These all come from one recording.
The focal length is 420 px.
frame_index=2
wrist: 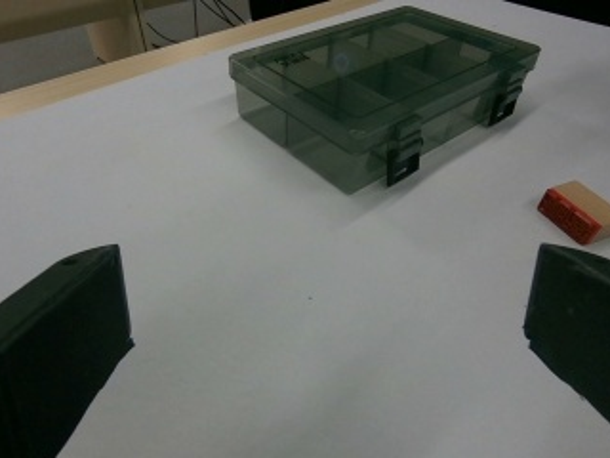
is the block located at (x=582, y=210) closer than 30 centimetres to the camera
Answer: Yes.
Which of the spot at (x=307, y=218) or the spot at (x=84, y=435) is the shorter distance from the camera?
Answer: spot at (x=84, y=435)
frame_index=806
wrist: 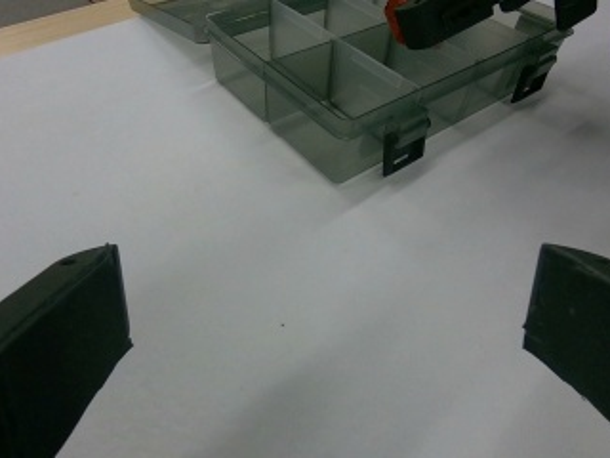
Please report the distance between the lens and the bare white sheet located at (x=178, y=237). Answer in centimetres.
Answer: 19
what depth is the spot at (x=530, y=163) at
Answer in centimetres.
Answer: 24
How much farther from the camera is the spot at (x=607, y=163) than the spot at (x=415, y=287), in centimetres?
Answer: 6
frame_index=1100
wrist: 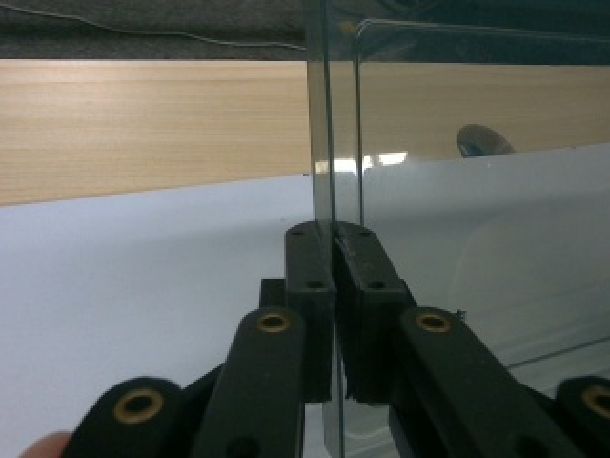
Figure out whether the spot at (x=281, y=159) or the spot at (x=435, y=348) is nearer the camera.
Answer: spot at (x=435, y=348)
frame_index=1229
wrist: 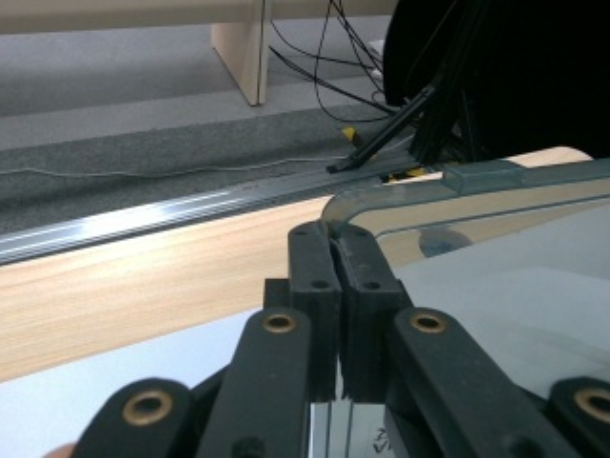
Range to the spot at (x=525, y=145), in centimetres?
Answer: 118
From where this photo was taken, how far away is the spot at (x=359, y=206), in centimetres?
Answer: 13
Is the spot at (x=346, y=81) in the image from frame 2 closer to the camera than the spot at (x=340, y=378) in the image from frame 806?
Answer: No.
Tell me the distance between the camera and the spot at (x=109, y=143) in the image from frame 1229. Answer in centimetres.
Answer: 138
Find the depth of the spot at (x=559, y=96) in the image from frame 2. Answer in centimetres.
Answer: 37
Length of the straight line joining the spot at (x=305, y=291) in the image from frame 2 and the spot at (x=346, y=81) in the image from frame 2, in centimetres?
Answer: 15
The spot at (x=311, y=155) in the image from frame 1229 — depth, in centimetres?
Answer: 150
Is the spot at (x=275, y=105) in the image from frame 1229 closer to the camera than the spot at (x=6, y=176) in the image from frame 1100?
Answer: No.
